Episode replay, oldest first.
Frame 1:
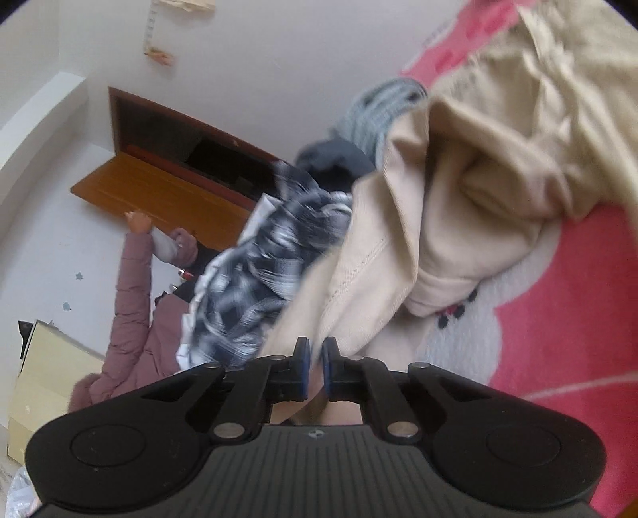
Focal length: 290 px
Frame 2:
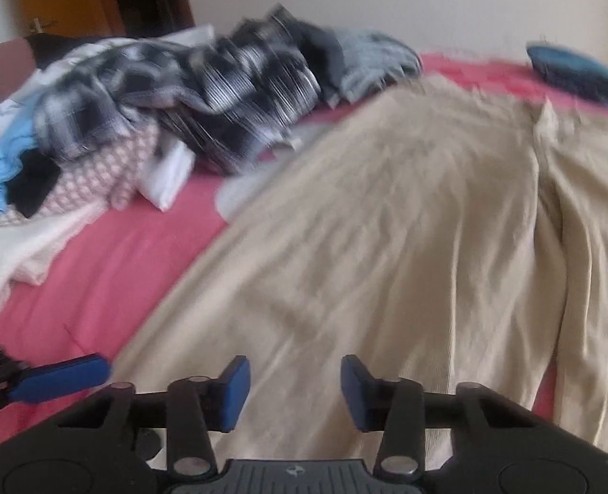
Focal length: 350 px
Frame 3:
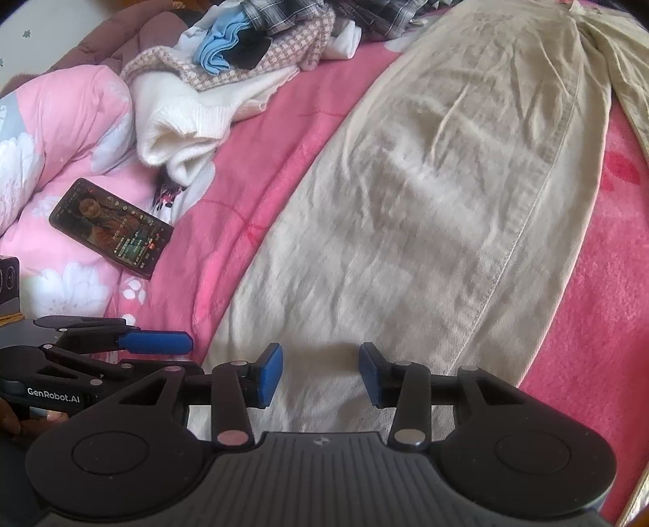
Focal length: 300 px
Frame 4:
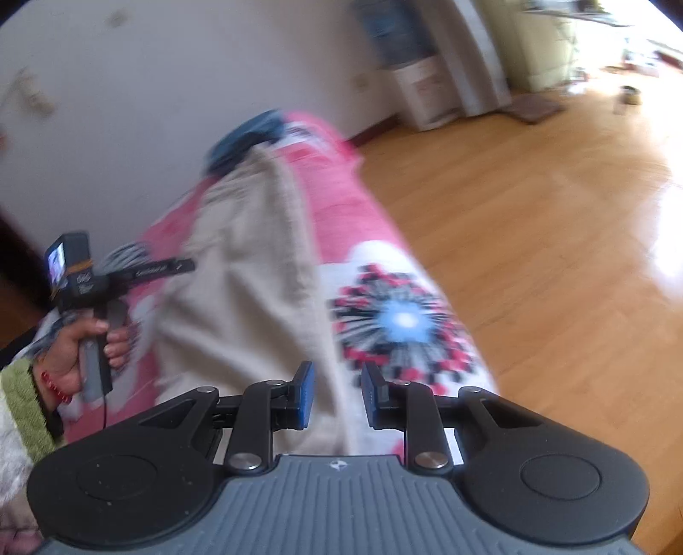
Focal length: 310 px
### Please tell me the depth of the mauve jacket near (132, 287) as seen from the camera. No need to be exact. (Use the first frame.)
694 mm

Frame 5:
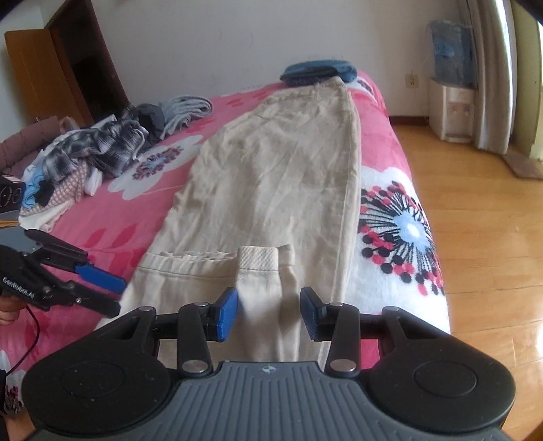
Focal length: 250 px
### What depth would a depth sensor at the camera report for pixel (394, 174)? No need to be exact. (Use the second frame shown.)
287 mm

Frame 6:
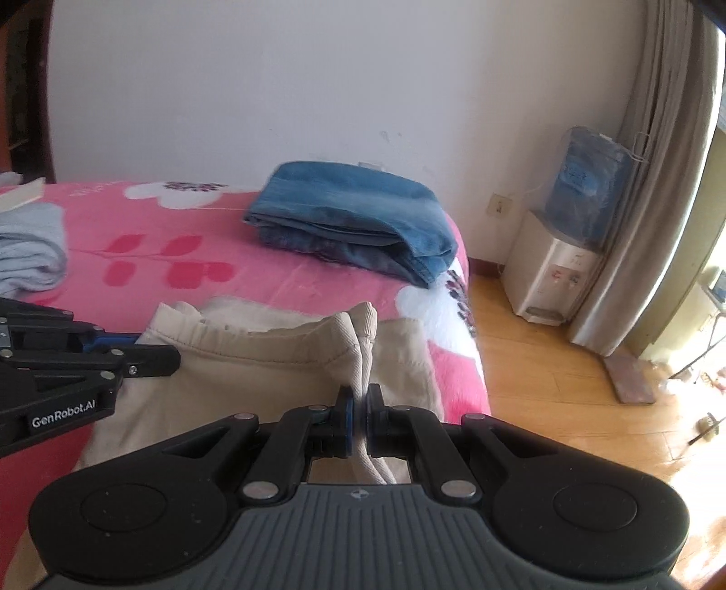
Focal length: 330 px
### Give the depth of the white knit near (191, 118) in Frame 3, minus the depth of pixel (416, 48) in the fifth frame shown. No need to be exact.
-740 mm

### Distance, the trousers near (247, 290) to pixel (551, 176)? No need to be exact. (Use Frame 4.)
1048 mm

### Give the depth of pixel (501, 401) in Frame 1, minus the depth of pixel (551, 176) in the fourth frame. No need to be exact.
-791 mm

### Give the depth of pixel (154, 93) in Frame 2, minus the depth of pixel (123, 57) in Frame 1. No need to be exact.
-969 mm

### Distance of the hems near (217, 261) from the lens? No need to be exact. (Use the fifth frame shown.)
186 mm

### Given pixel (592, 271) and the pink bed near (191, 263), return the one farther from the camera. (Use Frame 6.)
pixel (592, 271)

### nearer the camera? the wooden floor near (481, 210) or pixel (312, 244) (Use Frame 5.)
pixel (312, 244)

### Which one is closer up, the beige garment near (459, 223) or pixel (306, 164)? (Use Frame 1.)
the beige garment near (459, 223)

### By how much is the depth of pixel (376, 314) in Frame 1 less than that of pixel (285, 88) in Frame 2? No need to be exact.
152 mm

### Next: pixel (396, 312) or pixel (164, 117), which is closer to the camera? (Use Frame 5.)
pixel (396, 312)

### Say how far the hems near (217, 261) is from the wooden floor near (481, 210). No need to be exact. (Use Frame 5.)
1121 mm

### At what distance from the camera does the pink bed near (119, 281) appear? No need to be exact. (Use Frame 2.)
242 mm

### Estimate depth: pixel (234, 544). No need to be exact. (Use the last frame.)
42 mm

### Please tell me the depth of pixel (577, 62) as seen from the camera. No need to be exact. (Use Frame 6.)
741 mm

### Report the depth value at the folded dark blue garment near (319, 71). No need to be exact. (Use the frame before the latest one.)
633 mm

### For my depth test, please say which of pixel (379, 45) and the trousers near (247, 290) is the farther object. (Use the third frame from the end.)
pixel (379, 45)

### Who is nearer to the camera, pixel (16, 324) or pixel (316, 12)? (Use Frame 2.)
pixel (16, 324)

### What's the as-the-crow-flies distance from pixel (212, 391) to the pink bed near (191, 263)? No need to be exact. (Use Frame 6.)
188 mm

